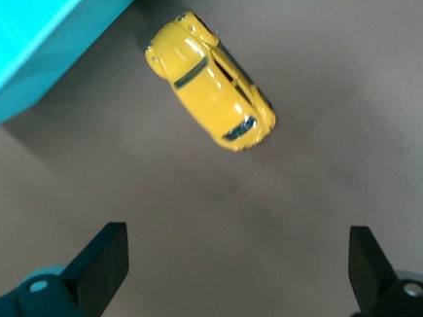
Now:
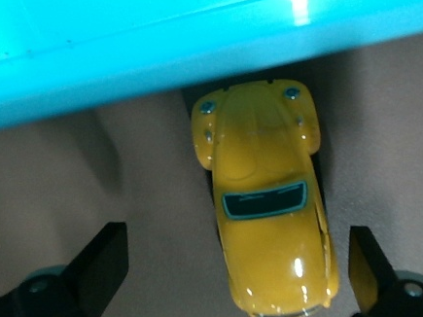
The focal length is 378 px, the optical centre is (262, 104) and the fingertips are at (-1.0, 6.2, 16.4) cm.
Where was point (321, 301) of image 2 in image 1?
[257, 115]
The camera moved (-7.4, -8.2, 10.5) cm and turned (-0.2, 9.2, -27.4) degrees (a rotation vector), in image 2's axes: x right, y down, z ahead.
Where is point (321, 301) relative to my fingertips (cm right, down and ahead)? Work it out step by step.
Match in image 1: (257, 115)
Lens distortion: small
Corrected for the turn = (257, 115) rotated by (0.2, -9.2, 27.4) degrees = (194, 96)
Parallax in y = 96 − 301 = -205 px
Pixels from centre = 96 − 104 = -8 px
Depth = (focal length × move down − pixels from centre × move ahead) ÷ parallax = (378 × (-8.2) − (-8) × 10.5) ÷ (-205) = (-3099.6 − (-84)) ÷ (-205) = -3015.6 ÷ (-205) = 14.7 cm
Right of the camera = (x − centre x) × depth ÷ focal length = (321 − 262) × 14.7 ÷ 378 = 2.3 cm
Down from the camera = (y − centre y) × depth ÷ focal length = (301 − 104) × 14.7 ÷ 378 = 7.7 cm
Offset = (right, down, depth) − fingertips = (2.3, 7.7, 14.7) − (-1.0, 6.2, 16.4) = (3.3, 1.5, -1.7) cm
Between the fingers? maybe
